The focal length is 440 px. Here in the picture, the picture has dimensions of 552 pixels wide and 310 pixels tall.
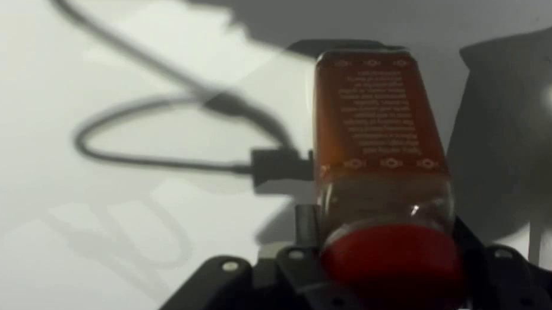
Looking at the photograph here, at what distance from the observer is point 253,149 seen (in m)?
0.230

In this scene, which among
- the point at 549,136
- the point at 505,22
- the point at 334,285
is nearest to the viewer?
the point at 334,285

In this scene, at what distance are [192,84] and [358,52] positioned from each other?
0.082 m

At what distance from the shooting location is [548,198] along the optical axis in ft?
0.767

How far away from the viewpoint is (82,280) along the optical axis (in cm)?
29.1

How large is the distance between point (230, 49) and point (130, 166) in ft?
0.291

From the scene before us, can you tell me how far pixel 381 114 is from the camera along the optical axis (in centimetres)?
15.1

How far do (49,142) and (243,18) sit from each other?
126 millimetres

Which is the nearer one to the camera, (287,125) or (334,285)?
(334,285)

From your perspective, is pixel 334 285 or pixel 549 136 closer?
pixel 334 285

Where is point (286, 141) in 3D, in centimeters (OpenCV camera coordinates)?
(0.6, -0.7, 22.6)

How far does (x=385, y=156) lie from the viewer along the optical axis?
136 millimetres

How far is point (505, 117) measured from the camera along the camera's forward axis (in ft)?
0.694

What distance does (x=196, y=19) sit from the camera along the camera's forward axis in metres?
0.198

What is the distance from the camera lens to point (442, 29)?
0.193m

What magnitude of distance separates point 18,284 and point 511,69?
325mm

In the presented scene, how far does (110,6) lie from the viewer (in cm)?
19.8

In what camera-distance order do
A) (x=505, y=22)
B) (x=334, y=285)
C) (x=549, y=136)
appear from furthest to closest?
(x=549, y=136), (x=505, y=22), (x=334, y=285)

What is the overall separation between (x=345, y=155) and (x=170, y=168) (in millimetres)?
129

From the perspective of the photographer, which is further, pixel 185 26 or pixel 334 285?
pixel 185 26

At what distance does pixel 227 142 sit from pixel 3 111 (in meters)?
0.114

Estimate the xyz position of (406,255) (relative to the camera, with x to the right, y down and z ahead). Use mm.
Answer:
(36, 28, 119)

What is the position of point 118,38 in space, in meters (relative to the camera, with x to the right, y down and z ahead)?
(-0.072, -0.053, 0.205)
